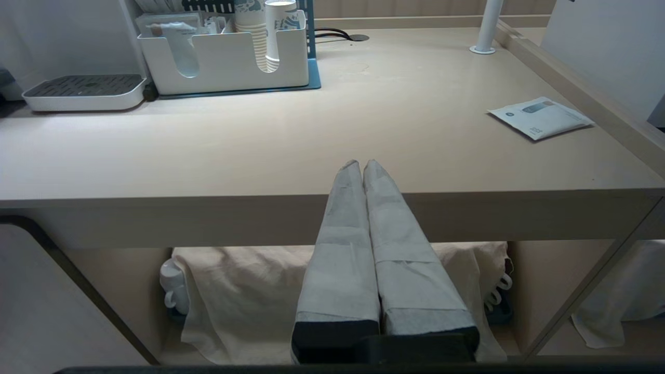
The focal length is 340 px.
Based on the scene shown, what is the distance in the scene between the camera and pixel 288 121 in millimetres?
539

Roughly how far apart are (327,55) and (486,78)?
0.34 metres

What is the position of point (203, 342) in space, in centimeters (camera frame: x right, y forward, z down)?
(-28.5, 75.4, 33.1)

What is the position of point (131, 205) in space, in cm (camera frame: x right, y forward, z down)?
(-24.9, 42.0, 1.6)

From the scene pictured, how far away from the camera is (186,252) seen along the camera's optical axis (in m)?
0.73

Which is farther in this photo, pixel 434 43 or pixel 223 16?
pixel 434 43

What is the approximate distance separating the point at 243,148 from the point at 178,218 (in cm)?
12.9

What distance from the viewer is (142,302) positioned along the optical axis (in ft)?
2.25

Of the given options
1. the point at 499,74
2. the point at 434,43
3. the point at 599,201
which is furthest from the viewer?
the point at 434,43

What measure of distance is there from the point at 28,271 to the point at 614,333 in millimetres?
1122

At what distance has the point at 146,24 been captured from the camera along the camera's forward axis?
560 millimetres

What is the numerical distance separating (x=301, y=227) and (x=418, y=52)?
1.792ft

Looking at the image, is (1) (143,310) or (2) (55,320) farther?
(1) (143,310)

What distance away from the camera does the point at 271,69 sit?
607 millimetres

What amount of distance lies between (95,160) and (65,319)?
0.31 meters

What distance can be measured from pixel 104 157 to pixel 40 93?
0.762ft

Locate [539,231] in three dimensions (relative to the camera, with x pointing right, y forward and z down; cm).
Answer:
(27.8, 45.5, 5.2)

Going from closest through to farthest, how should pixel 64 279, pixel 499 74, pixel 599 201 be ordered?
pixel 599 201
pixel 64 279
pixel 499 74

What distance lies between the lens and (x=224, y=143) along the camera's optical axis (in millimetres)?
496

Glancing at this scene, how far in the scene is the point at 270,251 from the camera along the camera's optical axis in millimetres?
739

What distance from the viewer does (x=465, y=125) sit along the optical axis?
521mm

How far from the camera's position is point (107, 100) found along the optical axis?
1.856 feet
